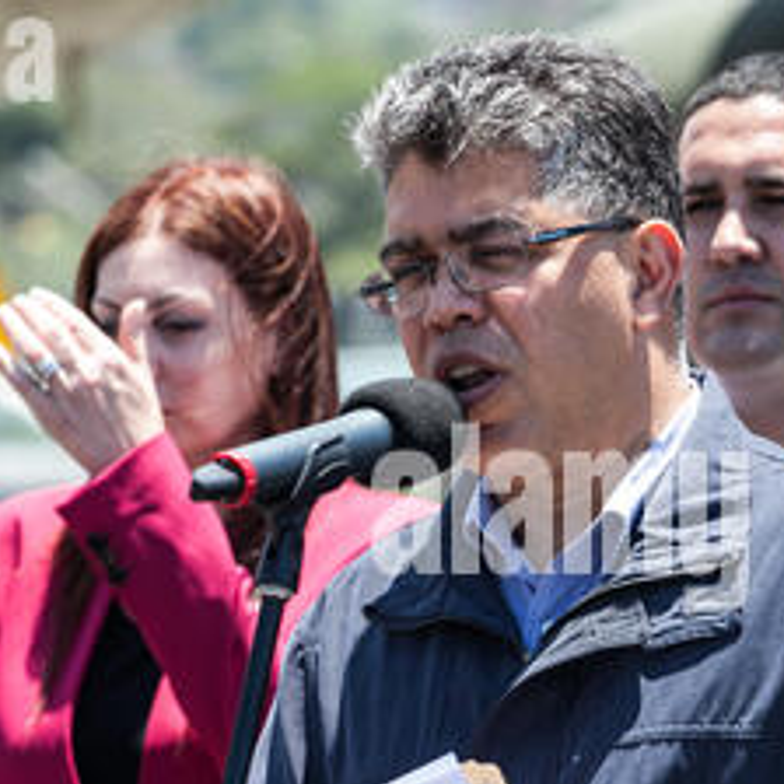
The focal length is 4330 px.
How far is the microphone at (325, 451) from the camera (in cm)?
397.9
